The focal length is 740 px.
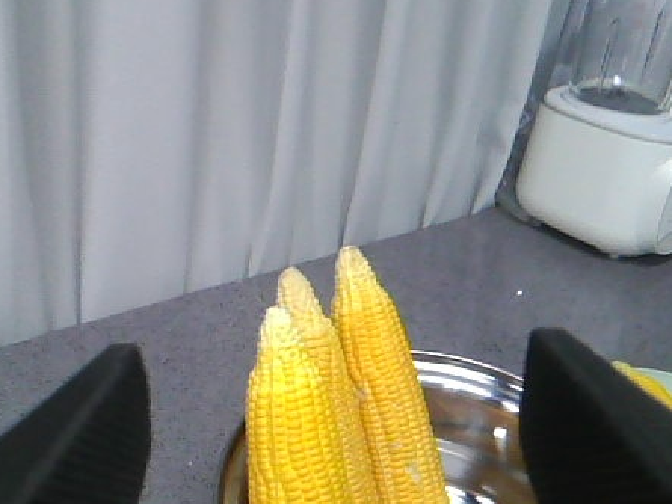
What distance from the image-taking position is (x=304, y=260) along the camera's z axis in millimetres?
853

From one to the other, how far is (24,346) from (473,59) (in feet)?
1.828

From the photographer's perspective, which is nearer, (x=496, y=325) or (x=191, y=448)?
(x=191, y=448)

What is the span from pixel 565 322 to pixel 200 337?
0.386 m

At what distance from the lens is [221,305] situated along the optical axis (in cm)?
76.6

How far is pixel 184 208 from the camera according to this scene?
27.47 inches

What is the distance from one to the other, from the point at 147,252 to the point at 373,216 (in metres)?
0.288

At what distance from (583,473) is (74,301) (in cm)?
64.8

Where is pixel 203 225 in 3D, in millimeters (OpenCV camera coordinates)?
(-133, -26, 747)

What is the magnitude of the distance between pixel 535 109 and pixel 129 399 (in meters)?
0.914

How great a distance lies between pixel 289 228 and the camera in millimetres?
820

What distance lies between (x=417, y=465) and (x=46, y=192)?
1.251 ft

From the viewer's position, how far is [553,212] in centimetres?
93.9

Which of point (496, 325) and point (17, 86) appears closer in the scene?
point (17, 86)

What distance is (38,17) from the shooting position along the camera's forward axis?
553 mm

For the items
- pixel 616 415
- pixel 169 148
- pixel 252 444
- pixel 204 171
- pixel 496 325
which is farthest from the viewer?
pixel 496 325

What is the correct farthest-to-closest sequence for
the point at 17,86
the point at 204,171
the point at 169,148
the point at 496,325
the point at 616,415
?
the point at 496,325, the point at 204,171, the point at 169,148, the point at 17,86, the point at 616,415

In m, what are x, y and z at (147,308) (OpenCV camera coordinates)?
(-0.186, 0.056, 0.743)

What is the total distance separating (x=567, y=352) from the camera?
0.363ft

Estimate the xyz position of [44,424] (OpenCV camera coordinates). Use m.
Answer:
(-0.034, 0.020, 0.090)

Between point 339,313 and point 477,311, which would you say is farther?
point 477,311

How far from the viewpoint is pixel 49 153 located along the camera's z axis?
60.7 cm

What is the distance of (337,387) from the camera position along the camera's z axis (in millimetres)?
412
